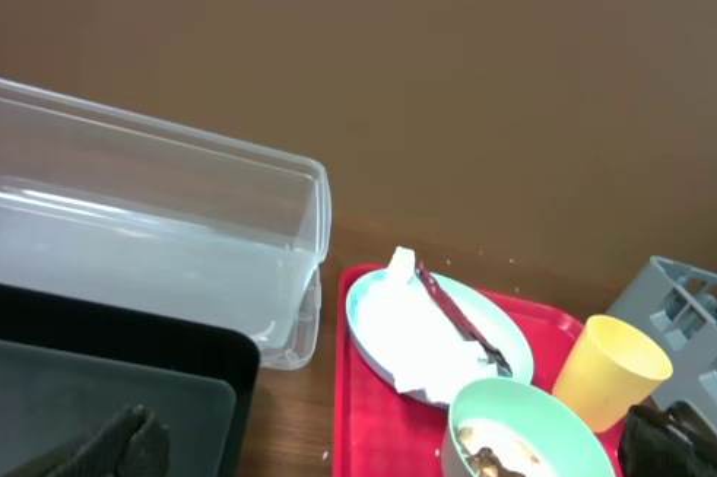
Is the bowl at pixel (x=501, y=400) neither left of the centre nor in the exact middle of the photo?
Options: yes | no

yes

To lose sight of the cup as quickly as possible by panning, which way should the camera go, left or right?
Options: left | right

left

